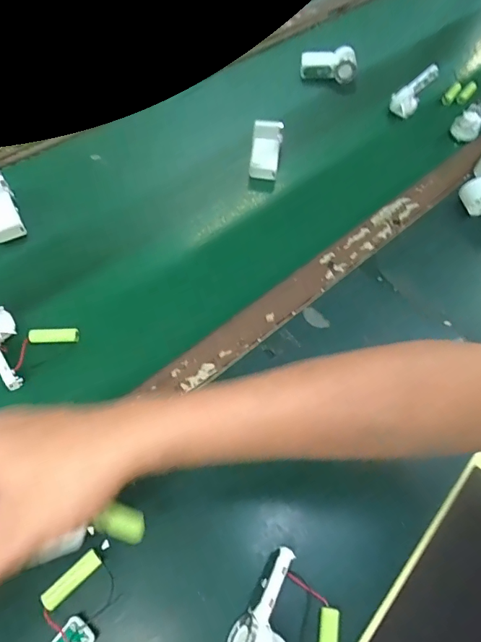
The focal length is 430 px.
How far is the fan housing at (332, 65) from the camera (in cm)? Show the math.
Edges: (300, 72), (357, 62)
Real size ≈ 10.3 cm
Size in the image = sqrt((357 - 300)^2 + (72 - 62)^2) = 58 px
Depth = focal length * real size / size in the image = 430 * 10.3 / 58 = 76.4 cm
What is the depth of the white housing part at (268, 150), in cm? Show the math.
Edges: (269, 120), (262, 180)
Real size ≈ 8.7 cm
Size in the image = sqrt((269 - 262)^2 + (180 - 120)^2) = 60 px
Depth = focal length * real size / size in the image = 430 * 8.7 / 60 = 62.3 cm
